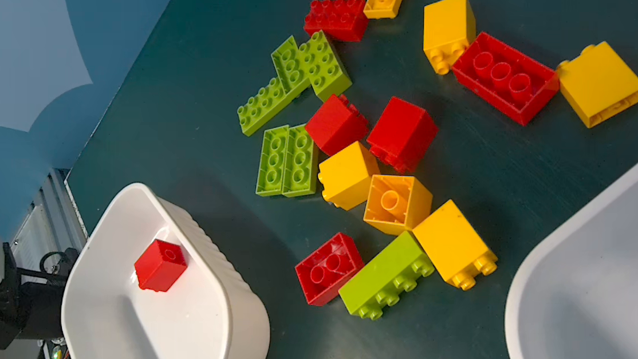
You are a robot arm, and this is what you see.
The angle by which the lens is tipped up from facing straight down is 41°.
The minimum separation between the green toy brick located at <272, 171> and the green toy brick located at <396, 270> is 126 mm.
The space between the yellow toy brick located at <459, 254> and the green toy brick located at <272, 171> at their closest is 153 mm.
